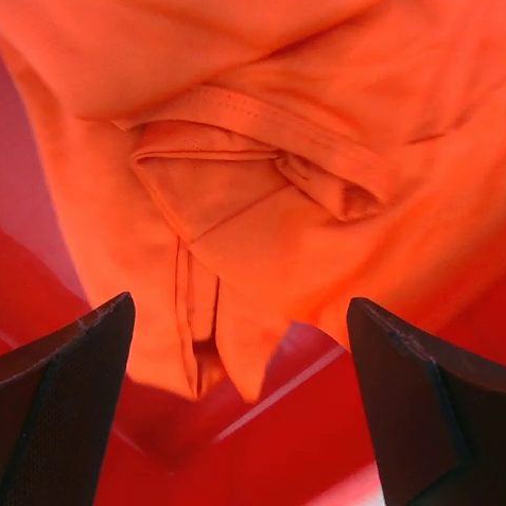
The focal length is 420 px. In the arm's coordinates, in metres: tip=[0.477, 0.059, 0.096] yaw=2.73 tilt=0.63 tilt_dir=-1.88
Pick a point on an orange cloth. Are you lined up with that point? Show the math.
Orange cloth: pixel (260, 161)
Spot straight below the gripper: (251, 273)
Offset right in the picture ≈ 0.003 m
Offset up in the picture ≈ 0.048 m
Picture right, in the arm's axes = (cos(yaw), sin(yaw)) = (cos(2.73), sin(2.73)) = (-0.916, 0.400)
Picture up, in the arm's axes = (-sin(yaw), cos(yaw)) = (-0.400, -0.916)
Move = offset right · picture right + offset up · picture up = 0.003 · (-0.916, 0.400) + 0.048 · (-0.400, -0.916) = (-0.022, -0.043) m
Goal = tip + move = (0.477, 0.059) + (-0.022, -0.043) = (0.455, 0.016) m
Distance to move = √((-0.022)² + (-0.043)²) = 0.048 m
Lined up (within 0.02 m)? 0.048 ≥ 0.02, so no
